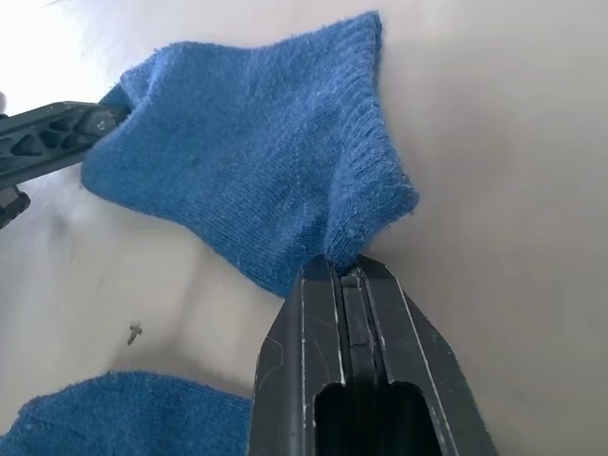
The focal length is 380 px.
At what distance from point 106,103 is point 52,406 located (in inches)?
4.72

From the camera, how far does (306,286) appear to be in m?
0.073

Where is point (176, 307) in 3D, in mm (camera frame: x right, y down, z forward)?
(-42, 27, 128)

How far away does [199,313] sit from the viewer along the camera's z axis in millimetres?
123

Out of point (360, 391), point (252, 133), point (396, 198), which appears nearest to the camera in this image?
point (360, 391)

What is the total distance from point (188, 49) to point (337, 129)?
8.3 cm

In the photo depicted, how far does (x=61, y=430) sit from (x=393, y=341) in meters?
0.094

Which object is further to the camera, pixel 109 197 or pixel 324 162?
pixel 109 197

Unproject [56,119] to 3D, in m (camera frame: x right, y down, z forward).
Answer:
(-0.097, -0.043, 0.147)

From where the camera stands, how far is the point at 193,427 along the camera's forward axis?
0.314 feet

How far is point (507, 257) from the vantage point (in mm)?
92

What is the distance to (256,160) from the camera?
0.116 m

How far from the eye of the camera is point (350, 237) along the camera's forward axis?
8.3cm

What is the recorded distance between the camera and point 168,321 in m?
0.126

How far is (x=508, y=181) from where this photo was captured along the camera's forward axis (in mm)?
99

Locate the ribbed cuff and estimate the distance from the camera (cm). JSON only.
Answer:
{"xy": [366, 180], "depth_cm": 8.5}

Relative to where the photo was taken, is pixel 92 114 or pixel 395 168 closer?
pixel 395 168

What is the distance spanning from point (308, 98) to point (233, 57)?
0.044m
